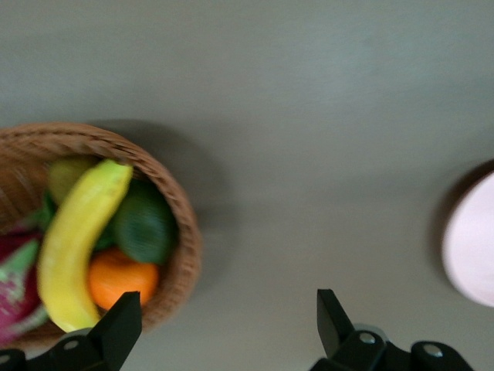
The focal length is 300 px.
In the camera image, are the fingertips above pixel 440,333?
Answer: Yes.
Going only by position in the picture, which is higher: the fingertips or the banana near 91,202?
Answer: The banana near 91,202 is higher in the picture.
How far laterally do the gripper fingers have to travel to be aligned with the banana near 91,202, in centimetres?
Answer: Maybe 12.9 centimetres left.
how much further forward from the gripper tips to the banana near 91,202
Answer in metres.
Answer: 0.108 metres or so.
